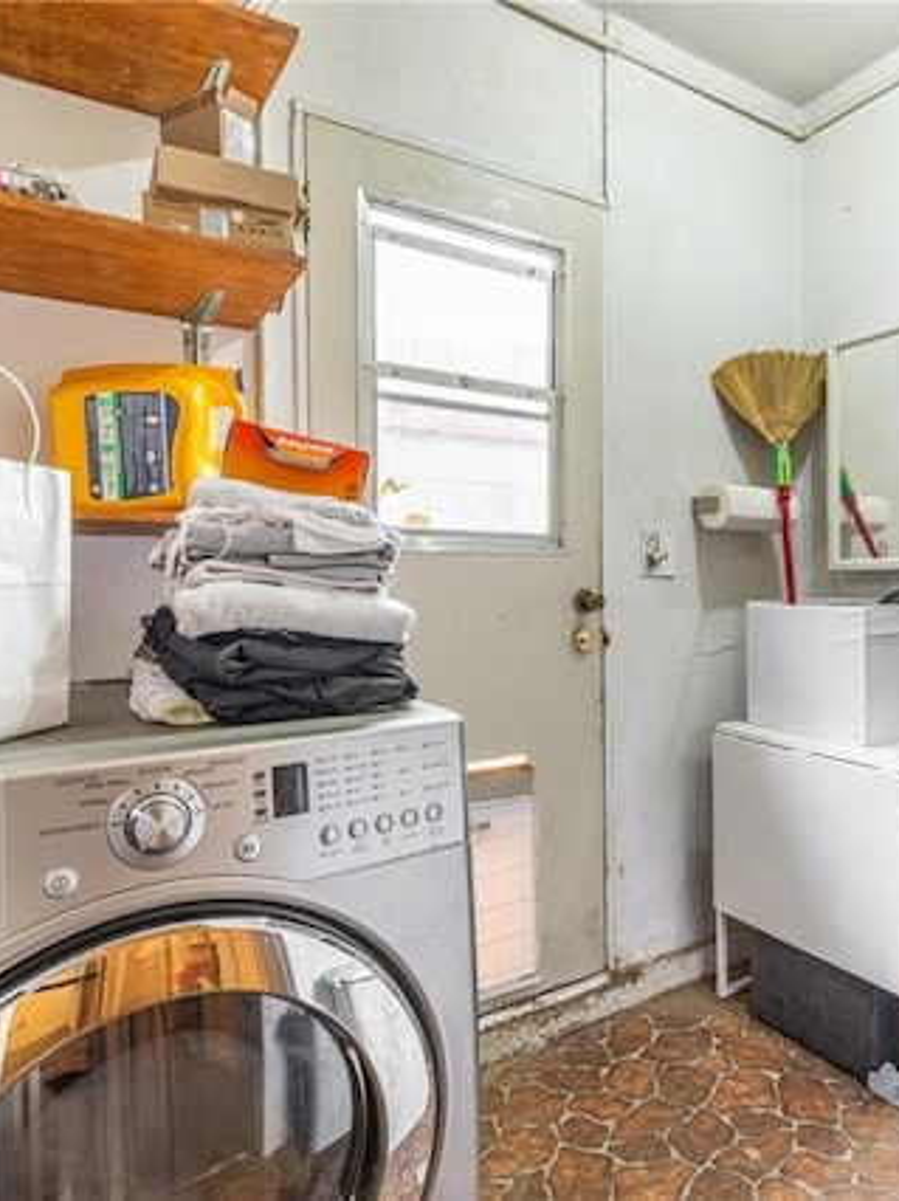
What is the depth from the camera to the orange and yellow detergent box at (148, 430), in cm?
121.6
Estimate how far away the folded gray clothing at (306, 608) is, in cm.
90.8
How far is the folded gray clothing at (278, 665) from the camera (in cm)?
91.7
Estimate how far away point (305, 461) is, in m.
1.10
